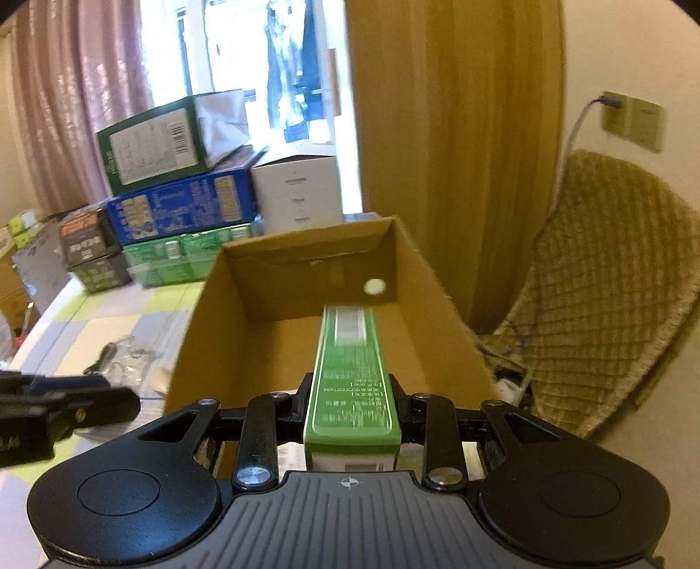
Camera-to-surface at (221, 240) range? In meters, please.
0.495
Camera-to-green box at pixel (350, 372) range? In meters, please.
0.106
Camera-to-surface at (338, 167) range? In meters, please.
0.464
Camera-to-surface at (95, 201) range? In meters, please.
1.270
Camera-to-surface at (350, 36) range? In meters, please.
0.463
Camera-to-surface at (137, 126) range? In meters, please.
0.370
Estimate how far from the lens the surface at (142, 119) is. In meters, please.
0.365
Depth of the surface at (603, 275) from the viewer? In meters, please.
0.478
